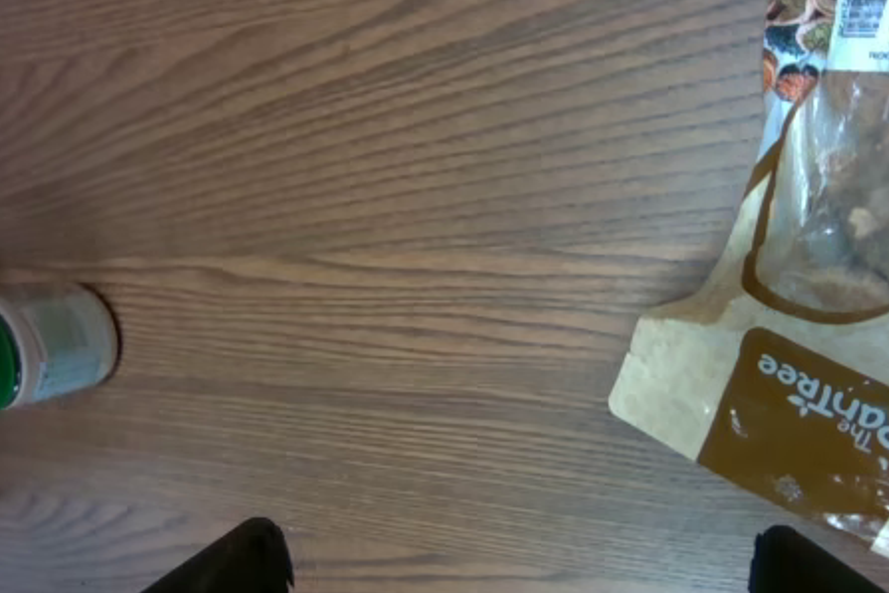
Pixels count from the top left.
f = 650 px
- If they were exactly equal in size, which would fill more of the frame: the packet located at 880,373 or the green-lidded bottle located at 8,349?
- The packet.
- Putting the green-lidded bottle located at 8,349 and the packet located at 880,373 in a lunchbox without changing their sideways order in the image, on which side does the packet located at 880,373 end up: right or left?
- Right.
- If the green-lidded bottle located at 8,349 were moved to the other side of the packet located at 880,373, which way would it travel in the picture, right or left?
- Right.
